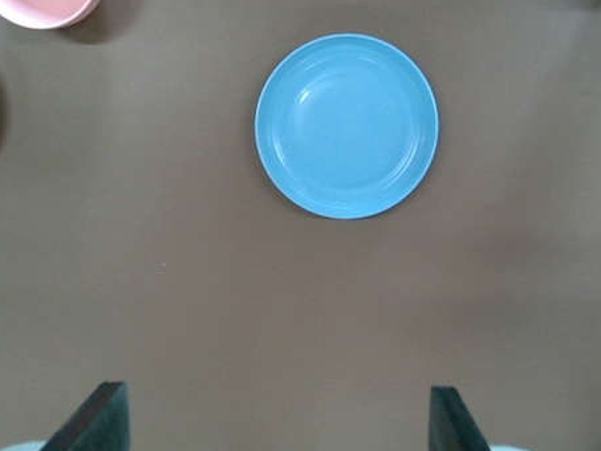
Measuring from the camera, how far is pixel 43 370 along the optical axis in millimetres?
666

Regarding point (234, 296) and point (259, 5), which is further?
point (234, 296)

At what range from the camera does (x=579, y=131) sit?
55.9 cm

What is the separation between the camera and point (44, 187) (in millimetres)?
617

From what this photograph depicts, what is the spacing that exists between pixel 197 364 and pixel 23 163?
1.044 ft

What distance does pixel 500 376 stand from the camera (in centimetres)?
62.4

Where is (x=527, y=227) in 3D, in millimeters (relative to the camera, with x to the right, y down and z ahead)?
(263, 2, 585)

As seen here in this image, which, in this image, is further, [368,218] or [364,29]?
[368,218]

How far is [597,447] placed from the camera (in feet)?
2.08

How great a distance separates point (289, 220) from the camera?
0.60 m

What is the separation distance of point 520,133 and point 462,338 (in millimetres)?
252

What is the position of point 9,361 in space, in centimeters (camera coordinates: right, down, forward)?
(-37.0, 17.3, 66.7)

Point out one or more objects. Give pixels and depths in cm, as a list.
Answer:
- blue plate (345, 126): 57.2 cm

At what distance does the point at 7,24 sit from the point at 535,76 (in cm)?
59.5

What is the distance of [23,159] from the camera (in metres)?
0.61

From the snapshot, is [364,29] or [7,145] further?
[7,145]

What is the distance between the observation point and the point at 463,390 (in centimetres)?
63.1

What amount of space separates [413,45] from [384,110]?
7.8cm
